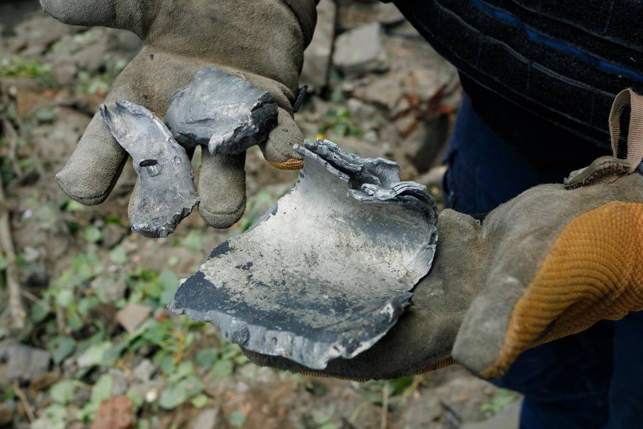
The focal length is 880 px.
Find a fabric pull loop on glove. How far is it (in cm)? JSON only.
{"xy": [633, 126], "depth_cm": 42.8}
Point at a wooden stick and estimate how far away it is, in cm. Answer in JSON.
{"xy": [2, 216], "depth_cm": 103.8}
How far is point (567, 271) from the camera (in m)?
0.377
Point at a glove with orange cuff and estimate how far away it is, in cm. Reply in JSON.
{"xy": [534, 269], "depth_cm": 37.6}
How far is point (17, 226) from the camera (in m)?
1.052
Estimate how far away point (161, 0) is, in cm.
54.2
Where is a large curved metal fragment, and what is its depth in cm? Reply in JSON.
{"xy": [319, 262], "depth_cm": 47.1}
